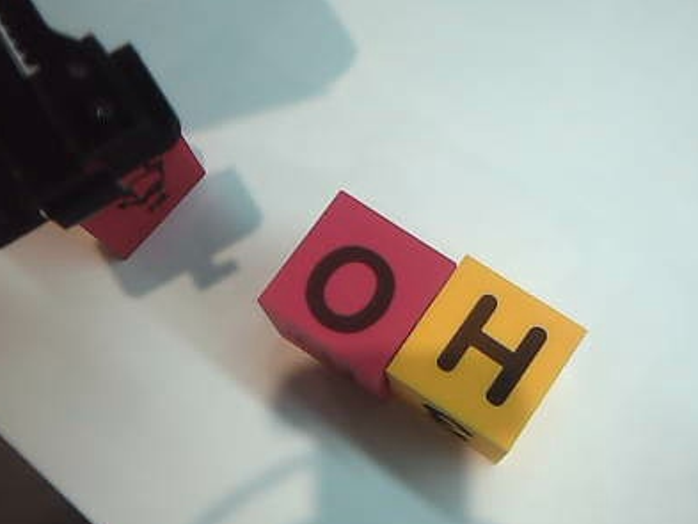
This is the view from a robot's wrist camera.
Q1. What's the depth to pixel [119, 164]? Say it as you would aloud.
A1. One hundred ninety-eight millimetres.

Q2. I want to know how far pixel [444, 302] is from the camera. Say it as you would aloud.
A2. Two hundred seventy-four millimetres.

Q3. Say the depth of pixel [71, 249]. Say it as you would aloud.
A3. Three hundred forty-nine millimetres.

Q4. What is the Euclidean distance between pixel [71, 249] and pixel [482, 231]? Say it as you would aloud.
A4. One hundred seventy-one millimetres.

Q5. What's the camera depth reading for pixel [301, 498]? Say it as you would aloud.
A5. Three hundred six millimetres.

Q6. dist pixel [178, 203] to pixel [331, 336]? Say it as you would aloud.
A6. One hundred thirteen millimetres.

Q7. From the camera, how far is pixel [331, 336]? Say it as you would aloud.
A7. Two hundred seventy-four millimetres.

